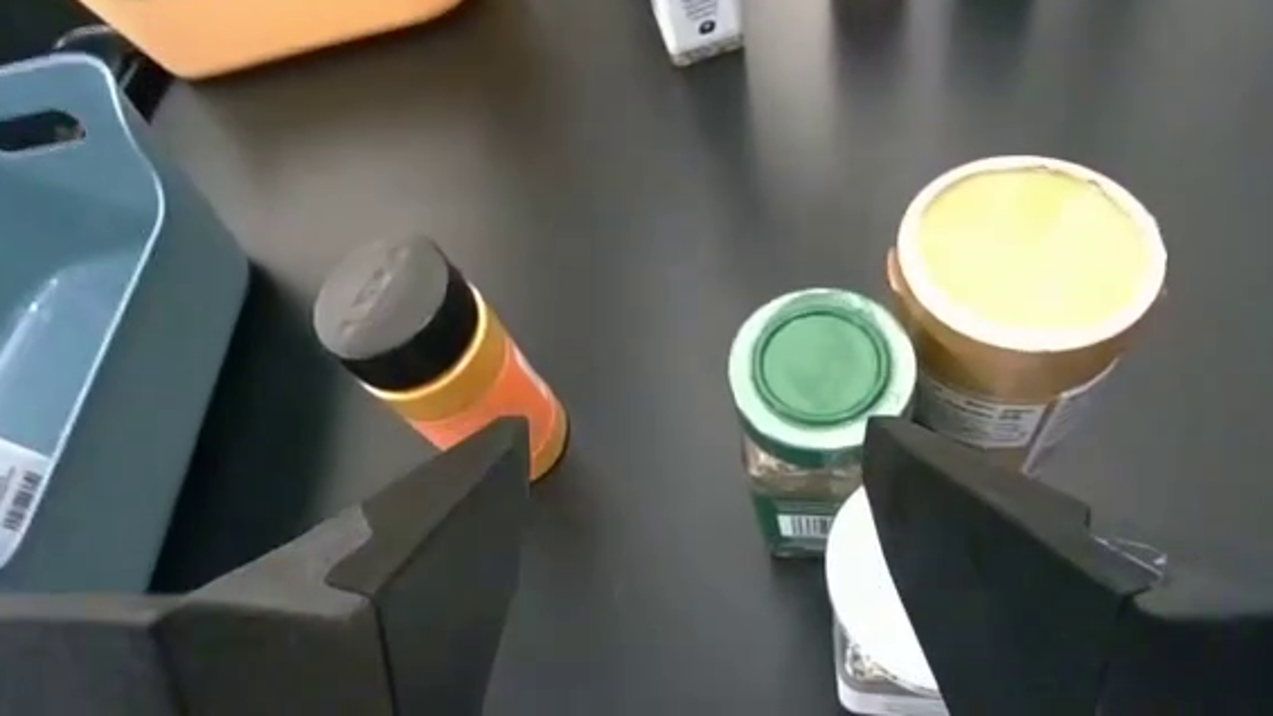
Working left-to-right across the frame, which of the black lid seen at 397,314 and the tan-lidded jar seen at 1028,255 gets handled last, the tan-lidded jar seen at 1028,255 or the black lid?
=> the tan-lidded jar
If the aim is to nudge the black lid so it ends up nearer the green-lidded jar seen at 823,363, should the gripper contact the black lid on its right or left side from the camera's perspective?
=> left
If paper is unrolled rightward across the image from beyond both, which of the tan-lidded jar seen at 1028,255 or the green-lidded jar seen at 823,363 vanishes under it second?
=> the tan-lidded jar
